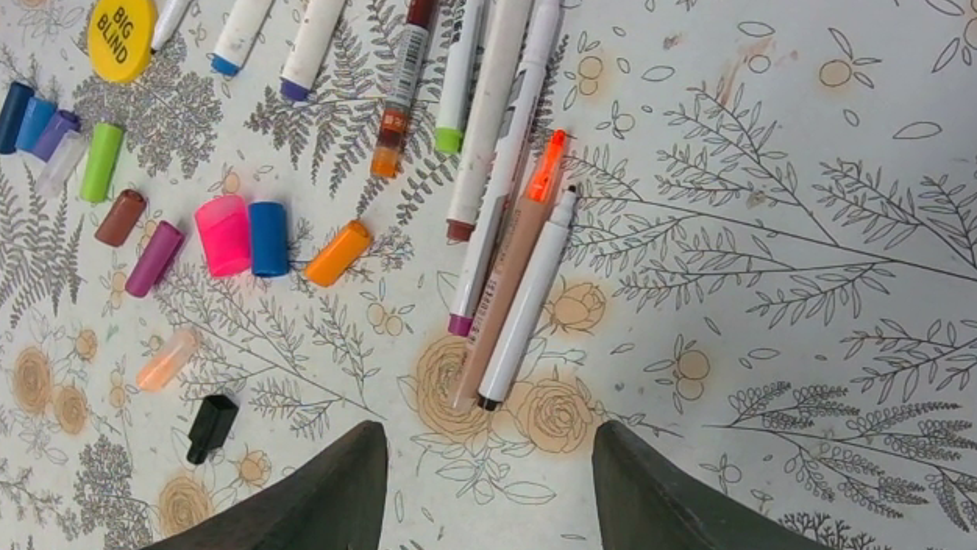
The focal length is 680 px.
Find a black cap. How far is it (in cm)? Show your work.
Pixel: (213, 425)
Opposite edges: (194, 465), (225, 394)
Span in pixels = sqrt((225 - 194)**2 + (465 - 394)**2) = 77 px
Real span ~ 3.7 cm
Distance from the camera = focal length * real span / span in pixels = 680 * 3.7 / 77 = 32.7 cm
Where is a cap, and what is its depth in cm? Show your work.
Pixel: (270, 235)
Opposite edges: (268, 201), (271, 276)
Span in pixels = sqrt((271 - 268)**2 + (276 - 201)**2) = 75 px
Real span ~ 3.3 cm
Distance from the camera = focal length * real span / span in pixels = 680 * 3.3 / 75 = 29.9 cm
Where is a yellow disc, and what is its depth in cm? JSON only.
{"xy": [119, 28], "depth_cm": 34.5}
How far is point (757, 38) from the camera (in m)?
0.21
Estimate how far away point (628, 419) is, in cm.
23.1
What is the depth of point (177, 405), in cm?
33.6
